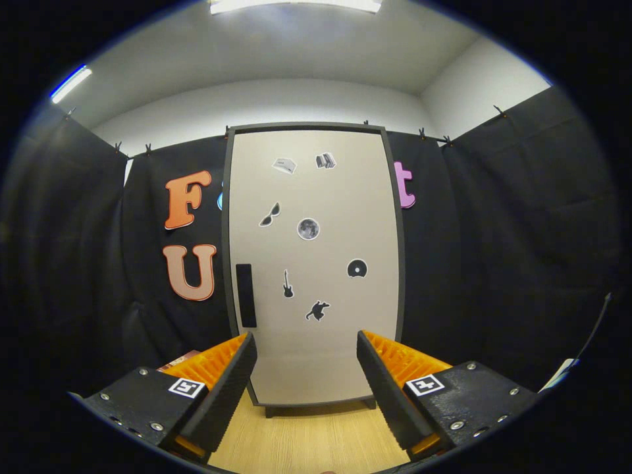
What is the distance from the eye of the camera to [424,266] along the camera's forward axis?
1197 mm

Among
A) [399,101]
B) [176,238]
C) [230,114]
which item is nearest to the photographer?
[176,238]

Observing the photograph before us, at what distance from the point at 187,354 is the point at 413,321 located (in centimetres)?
126.4

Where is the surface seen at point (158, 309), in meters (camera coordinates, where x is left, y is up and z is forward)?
(0.835, -0.434, 0.857)

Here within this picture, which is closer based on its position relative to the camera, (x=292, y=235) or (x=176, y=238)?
(x=292, y=235)

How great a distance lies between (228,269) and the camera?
0.430 m

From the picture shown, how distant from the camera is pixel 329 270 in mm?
450

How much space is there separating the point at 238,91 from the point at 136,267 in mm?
1485

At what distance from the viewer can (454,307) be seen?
1173 mm

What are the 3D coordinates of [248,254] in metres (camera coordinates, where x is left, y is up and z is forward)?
(0.142, -0.042, 0.439)

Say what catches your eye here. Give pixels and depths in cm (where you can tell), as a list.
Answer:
- wooden floor [310, 441]
- shoe cabinet [313, 263]: 44.8 cm
- dark vertical handle [245, 295]: 42.2 cm

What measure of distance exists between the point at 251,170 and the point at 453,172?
133.2 cm

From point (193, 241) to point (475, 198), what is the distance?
1.595 meters

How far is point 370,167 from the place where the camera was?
0.481 metres

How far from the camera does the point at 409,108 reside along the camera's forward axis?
4.753ft

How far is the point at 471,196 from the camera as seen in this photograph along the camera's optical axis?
106.8 cm

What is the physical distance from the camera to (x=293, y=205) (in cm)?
45.5

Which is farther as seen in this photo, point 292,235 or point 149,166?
point 149,166
